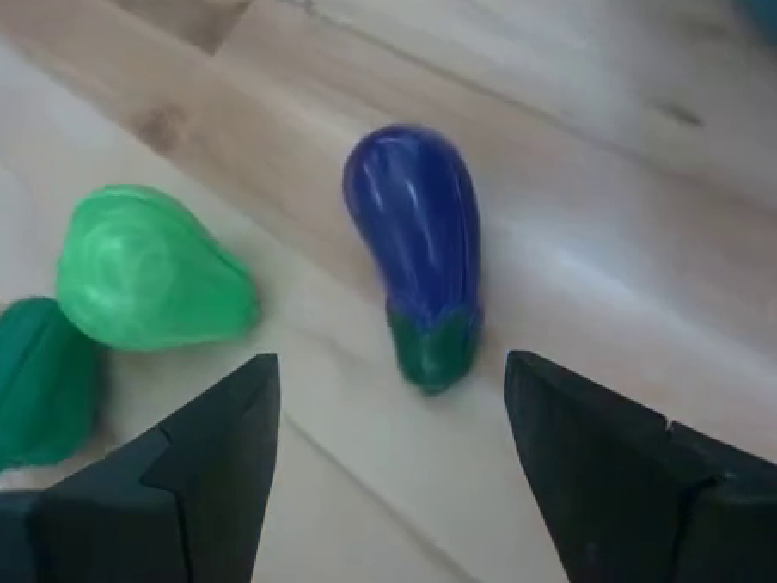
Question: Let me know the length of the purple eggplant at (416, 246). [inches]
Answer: About 2.7 inches

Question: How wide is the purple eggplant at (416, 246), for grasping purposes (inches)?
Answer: About 1.1 inches

